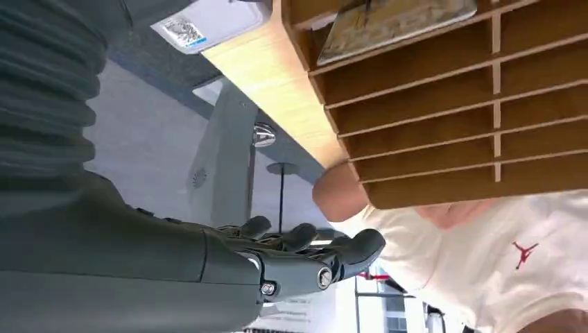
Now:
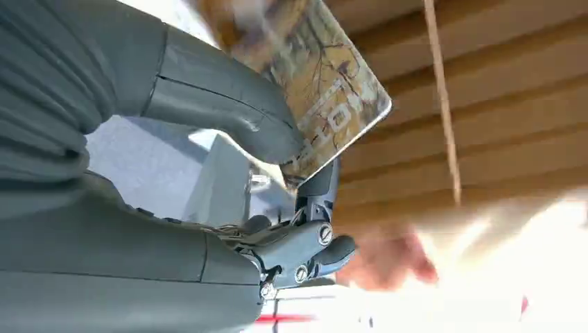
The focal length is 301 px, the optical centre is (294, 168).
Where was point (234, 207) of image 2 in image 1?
[240, 163]
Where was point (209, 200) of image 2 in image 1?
[216, 156]
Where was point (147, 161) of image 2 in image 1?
[151, 115]
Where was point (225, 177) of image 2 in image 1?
[232, 133]
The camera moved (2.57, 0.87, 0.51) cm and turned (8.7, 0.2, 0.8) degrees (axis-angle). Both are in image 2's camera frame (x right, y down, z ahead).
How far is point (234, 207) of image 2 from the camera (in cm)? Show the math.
Match in image 1: (240, 163)
Lens distortion: small
Corrected for the turn = (240, 163) rotated by (-8.7, -0.2, -0.8) degrees = (239, 210)
Disparity in x = 239 - 234 = 5 px, too small to triangulate
Depth by eye ≈ 140.5 cm
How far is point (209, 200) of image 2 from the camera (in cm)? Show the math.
Match in image 1: (216, 156)
Lens distortion: small
Corrected for the turn = (216, 156) rotated by (-8.7, -0.2, -0.8) degrees = (215, 203)
Disparity in x = 215 - 209 = 6 px, too small to triangulate
Depth by eye ≈ 132.9 cm
